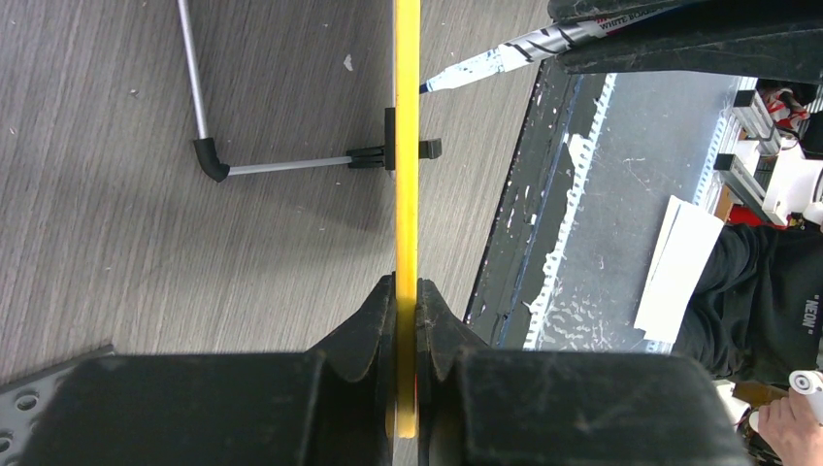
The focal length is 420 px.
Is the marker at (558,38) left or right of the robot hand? Right.
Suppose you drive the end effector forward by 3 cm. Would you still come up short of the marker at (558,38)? Yes.
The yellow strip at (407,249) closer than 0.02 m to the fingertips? No.
